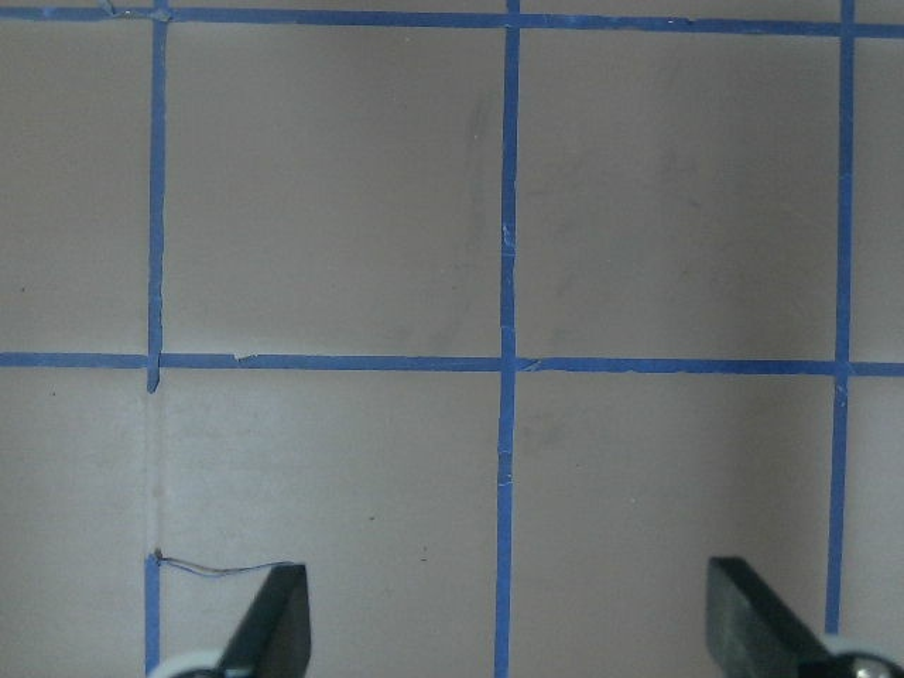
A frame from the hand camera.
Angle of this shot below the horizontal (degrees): 88
